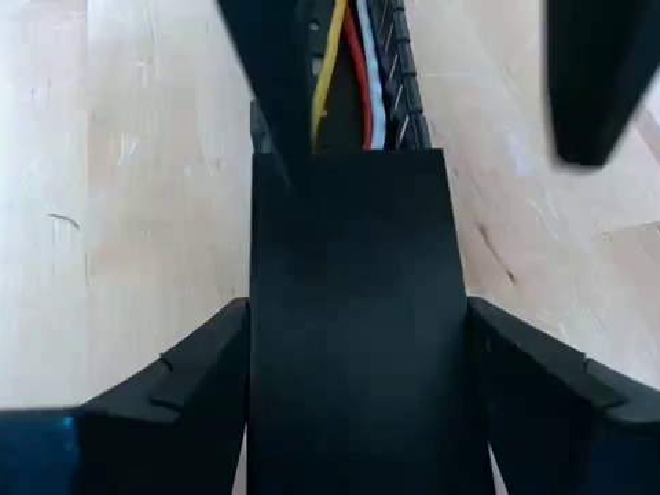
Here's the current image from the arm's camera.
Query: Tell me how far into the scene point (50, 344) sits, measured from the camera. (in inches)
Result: 5.0 inches.
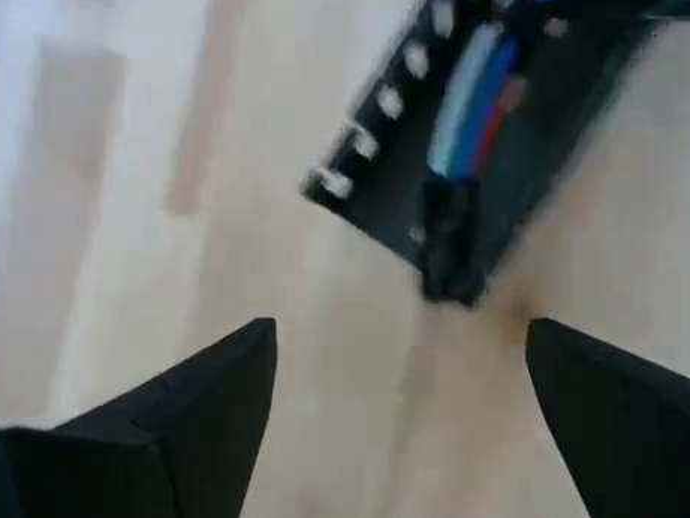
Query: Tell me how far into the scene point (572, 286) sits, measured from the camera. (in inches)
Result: 5.9 inches.
